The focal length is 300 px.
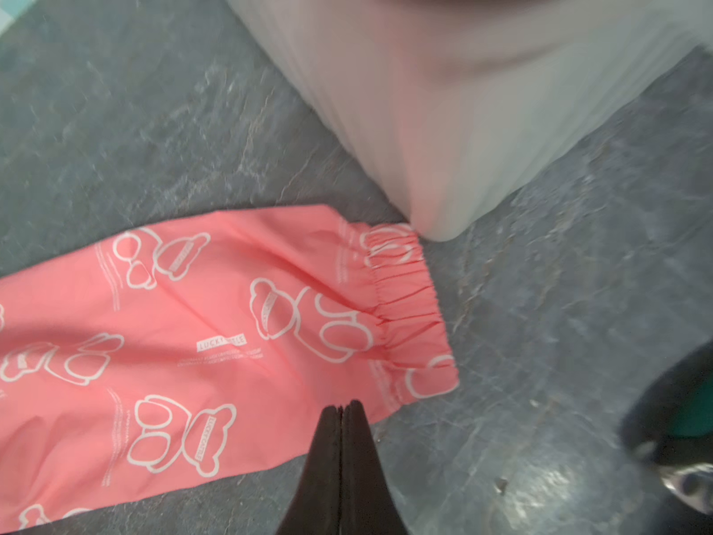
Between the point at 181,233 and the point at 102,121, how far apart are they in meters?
0.154

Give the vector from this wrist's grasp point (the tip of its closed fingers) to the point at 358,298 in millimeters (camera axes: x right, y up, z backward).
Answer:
(6, 34, -59)

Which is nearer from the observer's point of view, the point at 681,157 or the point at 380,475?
the point at 380,475

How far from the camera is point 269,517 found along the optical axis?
0.150 metres

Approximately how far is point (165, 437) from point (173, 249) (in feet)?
0.327

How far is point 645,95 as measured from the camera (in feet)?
0.521

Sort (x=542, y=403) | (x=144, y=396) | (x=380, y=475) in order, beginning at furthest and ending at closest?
(x=144, y=396)
(x=542, y=403)
(x=380, y=475)

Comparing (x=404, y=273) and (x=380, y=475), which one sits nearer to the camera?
(x=380, y=475)

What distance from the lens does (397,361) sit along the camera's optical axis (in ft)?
0.473

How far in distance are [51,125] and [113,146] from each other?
0.089 metres

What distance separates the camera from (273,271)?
0.529 feet

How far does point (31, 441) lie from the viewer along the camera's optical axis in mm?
169

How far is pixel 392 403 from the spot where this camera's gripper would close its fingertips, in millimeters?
54

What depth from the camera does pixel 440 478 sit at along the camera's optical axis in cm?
14.1

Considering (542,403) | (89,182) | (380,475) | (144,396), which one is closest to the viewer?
(380,475)

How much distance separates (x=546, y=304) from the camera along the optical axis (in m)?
0.147

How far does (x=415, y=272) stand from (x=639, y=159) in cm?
12.0

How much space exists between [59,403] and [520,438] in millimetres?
252

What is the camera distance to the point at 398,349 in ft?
0.477

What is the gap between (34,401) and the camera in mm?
170

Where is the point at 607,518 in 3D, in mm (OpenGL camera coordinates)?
(99, -93, -127)

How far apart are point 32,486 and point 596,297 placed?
1.034ft

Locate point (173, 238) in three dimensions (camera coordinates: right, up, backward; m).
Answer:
(-0.116, 0.017, -0.182)

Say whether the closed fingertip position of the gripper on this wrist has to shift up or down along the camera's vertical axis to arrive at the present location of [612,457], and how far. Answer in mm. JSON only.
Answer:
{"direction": "down", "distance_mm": 24}

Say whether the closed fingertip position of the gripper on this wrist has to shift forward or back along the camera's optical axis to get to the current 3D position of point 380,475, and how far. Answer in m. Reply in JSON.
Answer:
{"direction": "back", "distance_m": 0.028}

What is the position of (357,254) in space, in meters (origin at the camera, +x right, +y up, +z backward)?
(0.000, 0.007, -0.162)

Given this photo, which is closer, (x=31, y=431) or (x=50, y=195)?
(x=31, y=431)
